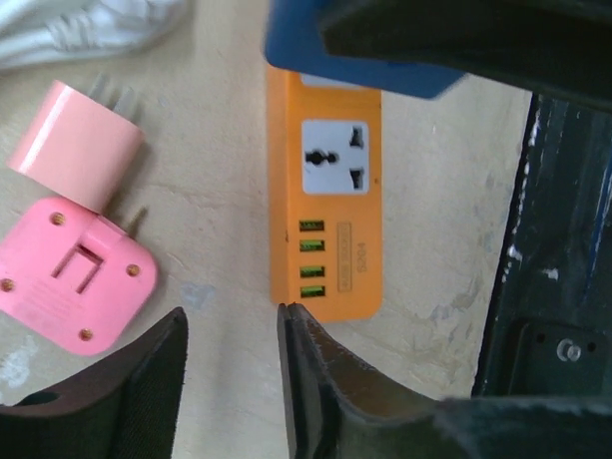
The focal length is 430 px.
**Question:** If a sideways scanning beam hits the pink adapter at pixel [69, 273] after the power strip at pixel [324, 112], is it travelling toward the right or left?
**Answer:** left

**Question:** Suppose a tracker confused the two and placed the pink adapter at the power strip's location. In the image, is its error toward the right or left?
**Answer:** right

